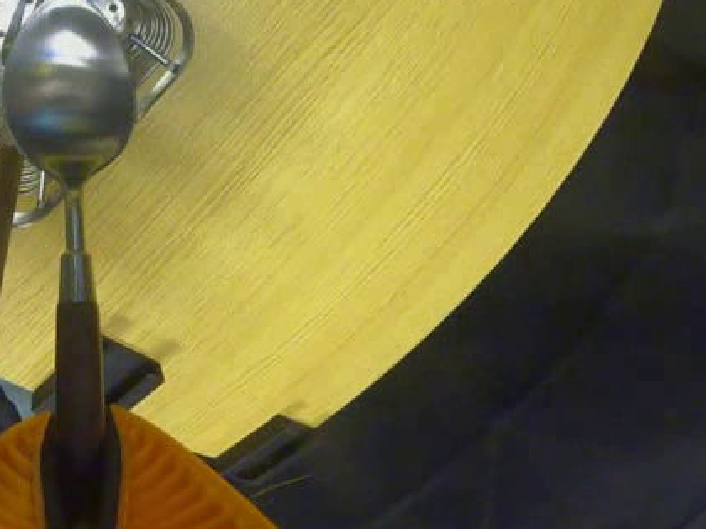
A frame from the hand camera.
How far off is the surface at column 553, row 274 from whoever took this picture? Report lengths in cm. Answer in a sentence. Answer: The distance from the camera to the surface at column 553, row 274 is 51.5 centimetres.
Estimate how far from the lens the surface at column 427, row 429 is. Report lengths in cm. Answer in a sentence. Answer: Measured from the camera, the surface at column 427, row 429 is 56.5 centimetres away.
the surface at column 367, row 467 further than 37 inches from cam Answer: no
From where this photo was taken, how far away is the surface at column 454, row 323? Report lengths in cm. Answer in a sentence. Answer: The range from the camera to the surface at column 454, row 323 is 48.4 centimetres.
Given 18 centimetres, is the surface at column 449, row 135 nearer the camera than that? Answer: no
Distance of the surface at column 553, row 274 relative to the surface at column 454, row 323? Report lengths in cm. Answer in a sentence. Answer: The direct distance between the surface at column 454, row 323 and the surface at column 553, row 274 works out to 12.0 centimetres.
